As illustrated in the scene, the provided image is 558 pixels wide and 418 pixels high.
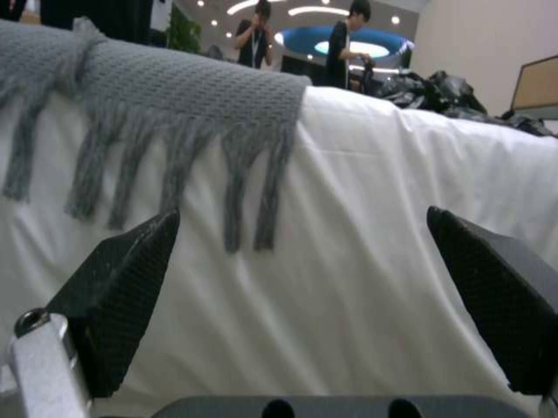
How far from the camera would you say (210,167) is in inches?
10.96

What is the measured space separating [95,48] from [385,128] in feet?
1.01

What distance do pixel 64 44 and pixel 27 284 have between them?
180 millimetres

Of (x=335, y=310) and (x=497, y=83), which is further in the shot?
(x=497, y=83)

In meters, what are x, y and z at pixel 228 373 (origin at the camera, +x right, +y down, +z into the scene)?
(-0.049, 0.120, 0.275)

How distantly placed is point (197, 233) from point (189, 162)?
5.3cm

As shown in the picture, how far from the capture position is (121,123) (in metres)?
0.28

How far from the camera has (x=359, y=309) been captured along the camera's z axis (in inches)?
10.70

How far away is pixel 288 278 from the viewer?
0.28 meters

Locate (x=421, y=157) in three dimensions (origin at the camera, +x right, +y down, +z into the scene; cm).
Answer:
(14.7, -4.0, 29.3)

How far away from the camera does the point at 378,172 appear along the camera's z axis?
0.29 meters

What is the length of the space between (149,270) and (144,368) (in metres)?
0.21

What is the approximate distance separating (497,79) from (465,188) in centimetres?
232.2

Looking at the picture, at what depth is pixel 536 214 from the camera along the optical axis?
28.9cm

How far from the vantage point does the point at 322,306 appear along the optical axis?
27.6cm

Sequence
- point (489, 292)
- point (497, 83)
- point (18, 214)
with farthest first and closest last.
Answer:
point (497, 83) > point (18, 214) > point (489, 292)

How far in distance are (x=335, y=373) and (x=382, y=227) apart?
11.7cm

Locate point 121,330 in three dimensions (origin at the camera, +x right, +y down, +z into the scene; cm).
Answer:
(-4.5, 2.6, 8.1)

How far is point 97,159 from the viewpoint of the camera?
276 millimetres

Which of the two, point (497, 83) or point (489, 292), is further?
point (497, 83)

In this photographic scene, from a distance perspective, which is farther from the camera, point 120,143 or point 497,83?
point 497,83

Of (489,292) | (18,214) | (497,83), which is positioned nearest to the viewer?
(489,292)

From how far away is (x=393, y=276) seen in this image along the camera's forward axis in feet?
0.89
